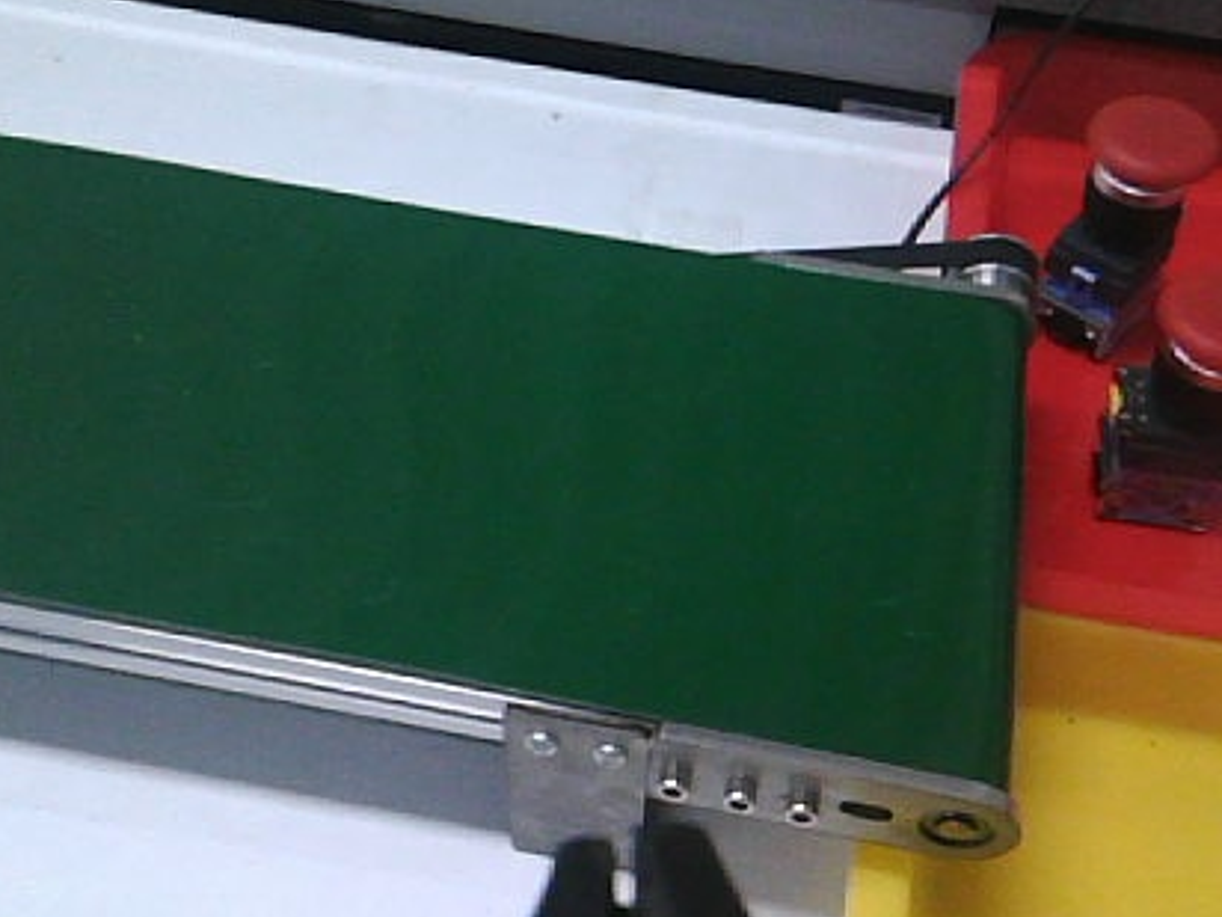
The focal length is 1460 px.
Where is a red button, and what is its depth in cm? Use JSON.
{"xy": [1152, 140], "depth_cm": 43.0}
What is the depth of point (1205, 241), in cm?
52.1
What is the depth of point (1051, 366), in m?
0.482
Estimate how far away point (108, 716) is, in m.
0.395
